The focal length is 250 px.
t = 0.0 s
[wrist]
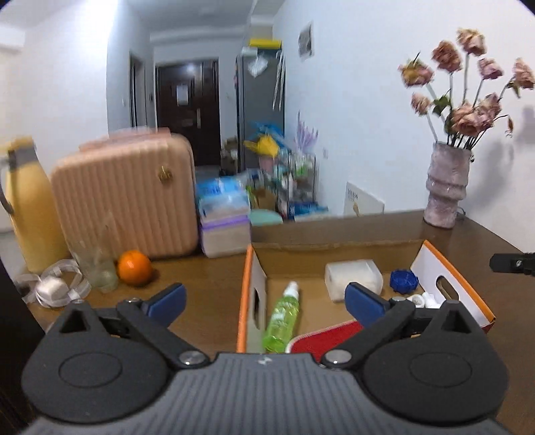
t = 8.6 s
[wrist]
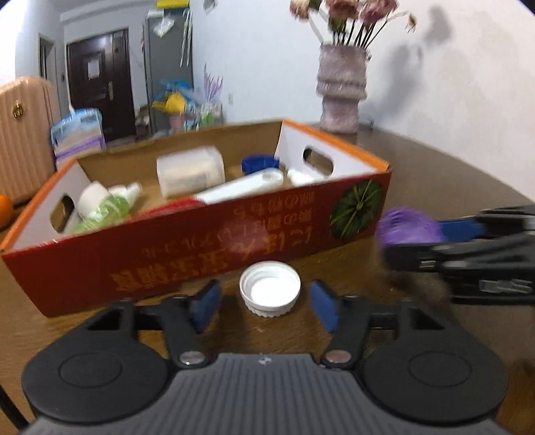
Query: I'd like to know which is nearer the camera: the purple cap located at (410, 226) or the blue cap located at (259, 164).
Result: purple cap
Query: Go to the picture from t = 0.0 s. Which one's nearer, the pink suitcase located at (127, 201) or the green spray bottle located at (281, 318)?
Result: green spray bottle
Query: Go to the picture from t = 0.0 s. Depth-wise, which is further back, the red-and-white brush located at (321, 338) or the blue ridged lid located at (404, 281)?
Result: blue ridged lid
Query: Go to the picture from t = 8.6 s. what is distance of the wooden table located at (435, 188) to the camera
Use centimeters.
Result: 33.9
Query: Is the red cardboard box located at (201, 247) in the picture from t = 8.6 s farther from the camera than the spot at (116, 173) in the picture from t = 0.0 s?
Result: no
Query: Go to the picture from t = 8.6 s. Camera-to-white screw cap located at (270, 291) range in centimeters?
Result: 16.3
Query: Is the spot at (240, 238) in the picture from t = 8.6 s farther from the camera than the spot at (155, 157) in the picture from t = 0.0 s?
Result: no
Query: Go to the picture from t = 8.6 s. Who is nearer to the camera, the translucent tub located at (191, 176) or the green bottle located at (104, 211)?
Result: green bottle
